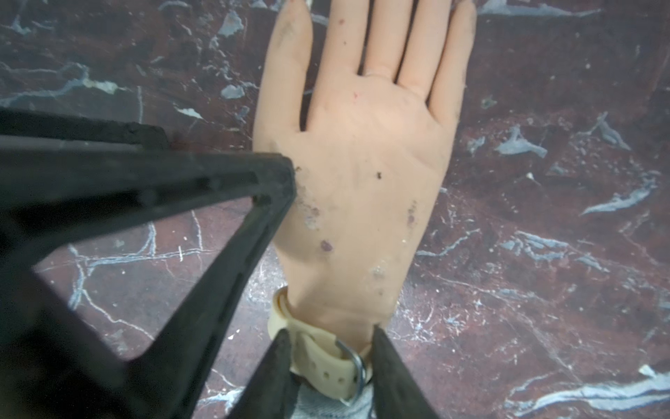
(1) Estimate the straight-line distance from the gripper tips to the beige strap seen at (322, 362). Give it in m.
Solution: 0.009m
